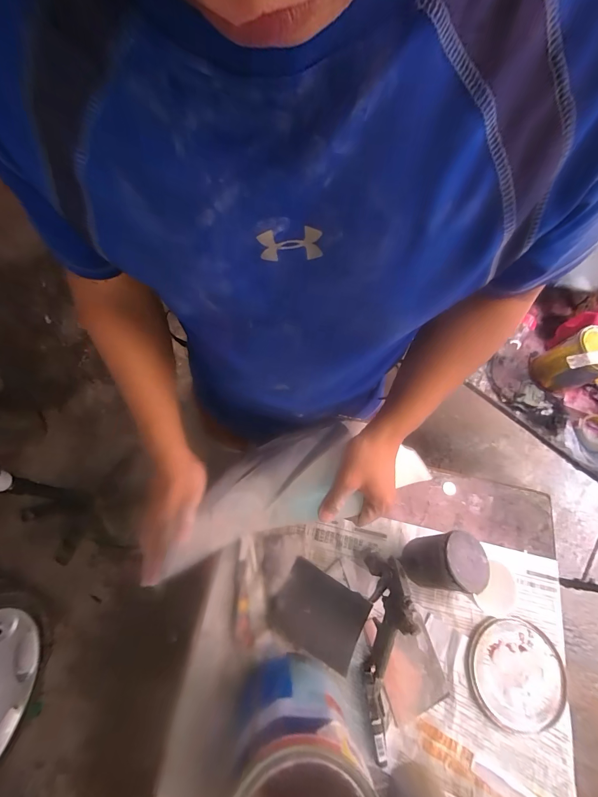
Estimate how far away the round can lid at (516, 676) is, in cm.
51.6
